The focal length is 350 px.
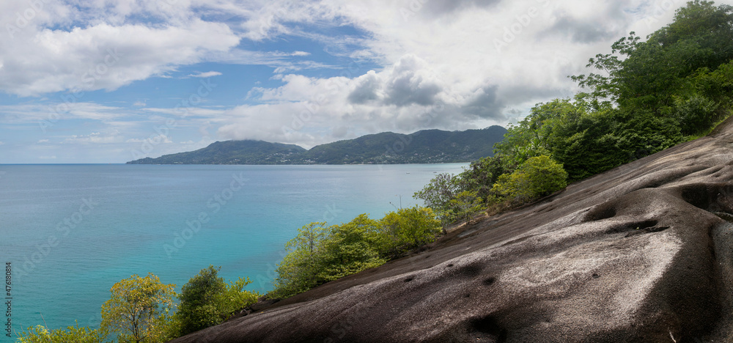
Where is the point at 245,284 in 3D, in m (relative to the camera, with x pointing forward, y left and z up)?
(23.89, 8.29, -7.73)

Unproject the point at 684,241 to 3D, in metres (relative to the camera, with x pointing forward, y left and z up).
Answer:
(7.19, -6.57, -1.45)

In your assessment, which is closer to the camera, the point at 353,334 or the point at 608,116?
the point at 353,334

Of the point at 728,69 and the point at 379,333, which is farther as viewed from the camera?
the point at 728,69

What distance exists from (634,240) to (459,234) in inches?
612

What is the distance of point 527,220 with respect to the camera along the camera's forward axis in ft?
51.7

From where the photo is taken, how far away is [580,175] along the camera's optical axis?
3222 cm

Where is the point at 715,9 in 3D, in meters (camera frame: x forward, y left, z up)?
(40.81, -41.01, 19.06)

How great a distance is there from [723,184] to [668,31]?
4838 centimetres

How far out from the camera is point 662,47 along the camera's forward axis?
40281 mm

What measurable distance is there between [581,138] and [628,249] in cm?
2870

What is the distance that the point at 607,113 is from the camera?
3322 centimetres

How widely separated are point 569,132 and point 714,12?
84.9ft

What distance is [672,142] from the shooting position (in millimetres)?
28172

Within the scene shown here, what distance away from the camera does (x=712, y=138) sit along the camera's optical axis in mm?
18562

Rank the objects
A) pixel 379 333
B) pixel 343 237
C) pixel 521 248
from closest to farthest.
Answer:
pixel 379 333 < pixel 521 248 < pixel 343 237

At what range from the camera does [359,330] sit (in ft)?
28.8

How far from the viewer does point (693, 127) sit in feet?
98.1

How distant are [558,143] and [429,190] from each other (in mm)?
15245

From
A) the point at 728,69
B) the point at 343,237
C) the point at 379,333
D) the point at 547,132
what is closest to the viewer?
the point at 379,333

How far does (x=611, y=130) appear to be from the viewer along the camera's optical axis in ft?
106

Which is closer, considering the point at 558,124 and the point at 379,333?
the point at 379,333

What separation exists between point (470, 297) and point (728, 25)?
174 ft
